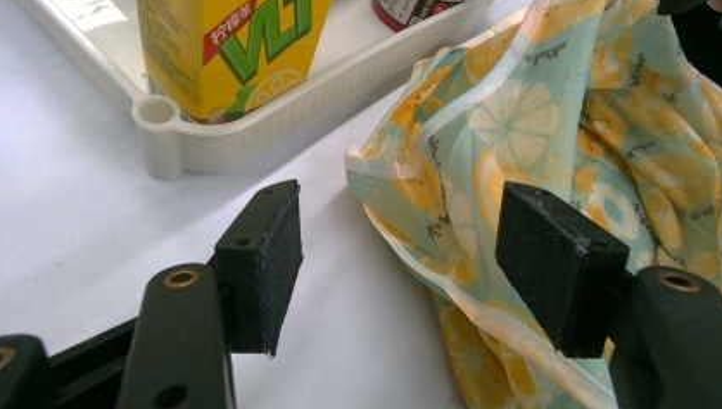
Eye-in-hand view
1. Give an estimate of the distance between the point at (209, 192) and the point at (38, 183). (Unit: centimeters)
6.6 cm
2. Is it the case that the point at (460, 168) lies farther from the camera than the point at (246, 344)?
Yes
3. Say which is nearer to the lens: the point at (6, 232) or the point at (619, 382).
The point at (619, 382)
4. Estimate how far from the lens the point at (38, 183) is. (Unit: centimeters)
15.4 cm
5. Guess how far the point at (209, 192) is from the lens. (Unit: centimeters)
17.7 cm
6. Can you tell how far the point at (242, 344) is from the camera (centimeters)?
7.4 cm
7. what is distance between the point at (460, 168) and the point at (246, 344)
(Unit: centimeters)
9.6 cm
